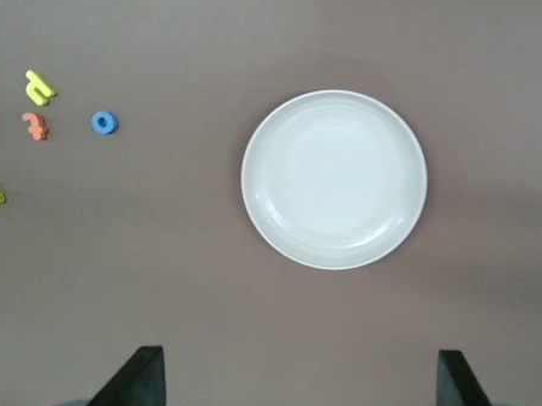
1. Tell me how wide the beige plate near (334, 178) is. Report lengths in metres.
Just about 0.200 metres.
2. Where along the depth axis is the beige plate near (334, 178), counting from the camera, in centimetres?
51.6 centimetres, roughly.
